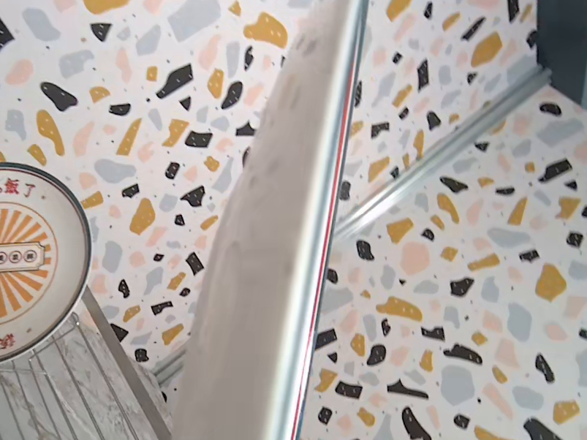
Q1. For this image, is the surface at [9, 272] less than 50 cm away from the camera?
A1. yes

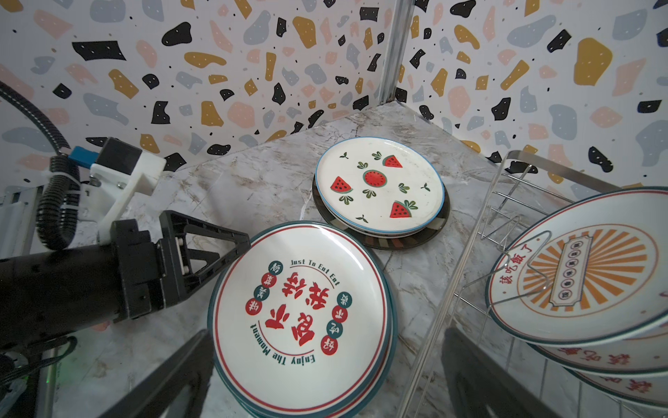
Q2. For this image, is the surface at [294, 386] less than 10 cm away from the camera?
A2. no

